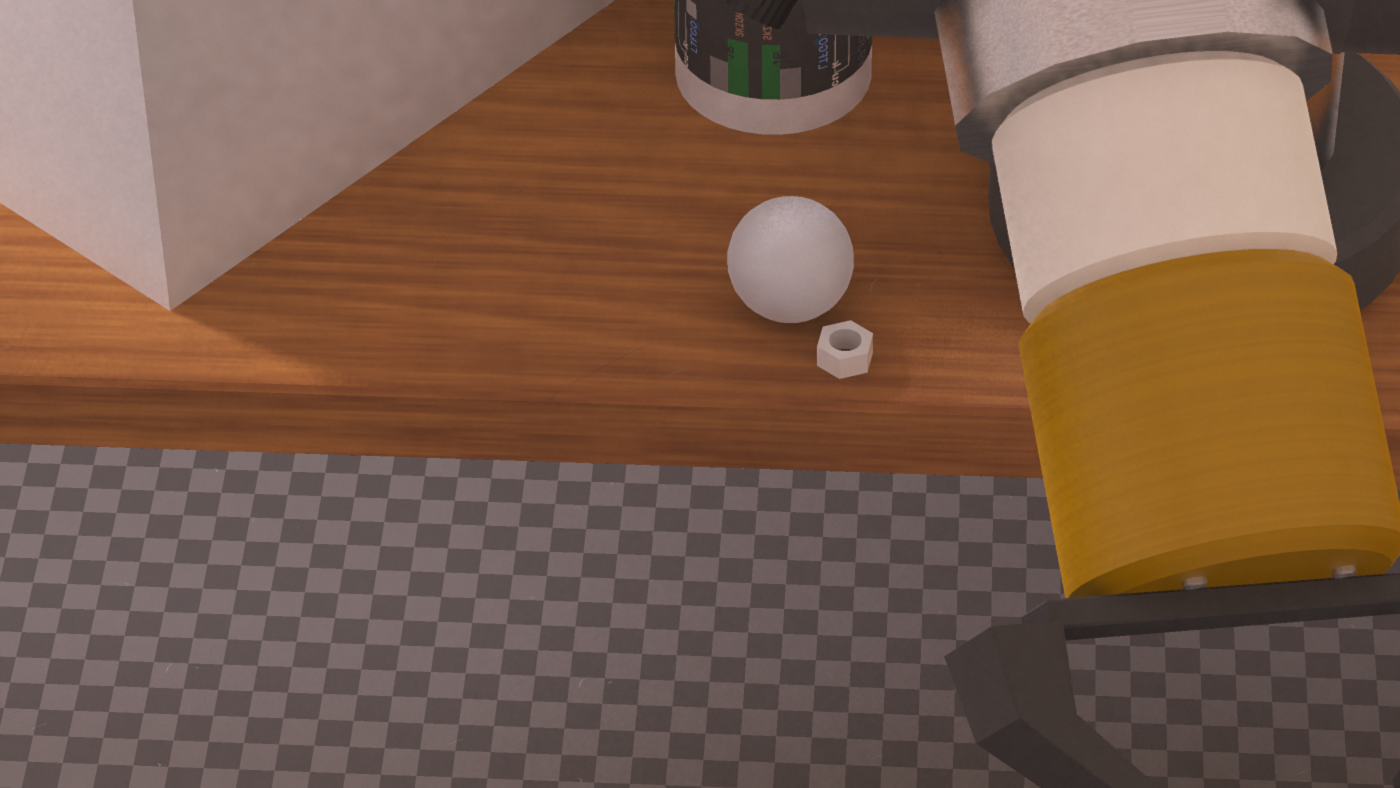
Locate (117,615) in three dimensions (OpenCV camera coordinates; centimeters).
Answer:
(-30.0, 11.4, 235.8)

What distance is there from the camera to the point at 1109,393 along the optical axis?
0.911 metres

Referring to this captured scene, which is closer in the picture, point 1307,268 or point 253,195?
point 1307,268

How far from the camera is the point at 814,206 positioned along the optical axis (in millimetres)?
1431

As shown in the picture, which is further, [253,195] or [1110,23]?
[253,195]

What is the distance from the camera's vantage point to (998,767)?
227.5 cm

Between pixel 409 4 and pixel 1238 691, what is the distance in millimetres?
951

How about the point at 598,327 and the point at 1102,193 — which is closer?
the point at 1102,193

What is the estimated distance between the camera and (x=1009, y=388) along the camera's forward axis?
56.09 inches

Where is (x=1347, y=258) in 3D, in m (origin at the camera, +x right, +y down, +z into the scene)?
(0.201, -0.042, 1.421)

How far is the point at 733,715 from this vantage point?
2303 millimetres

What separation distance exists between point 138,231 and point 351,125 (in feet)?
0.278

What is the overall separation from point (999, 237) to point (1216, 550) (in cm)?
57.4

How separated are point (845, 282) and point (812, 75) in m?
0.098

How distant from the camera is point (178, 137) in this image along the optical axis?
4.649 ft

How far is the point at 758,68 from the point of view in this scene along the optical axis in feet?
4.910

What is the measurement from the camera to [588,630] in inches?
92.40
